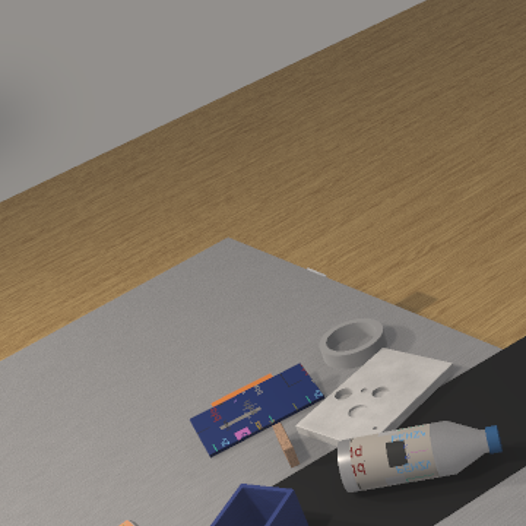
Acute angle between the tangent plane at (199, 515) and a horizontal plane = 0°
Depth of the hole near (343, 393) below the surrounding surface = 0.010 m
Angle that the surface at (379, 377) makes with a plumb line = 90°
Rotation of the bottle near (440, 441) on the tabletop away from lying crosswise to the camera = 9°
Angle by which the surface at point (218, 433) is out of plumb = 70°
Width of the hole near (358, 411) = 0.027 m
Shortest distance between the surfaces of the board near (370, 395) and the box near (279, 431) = 0.017 m
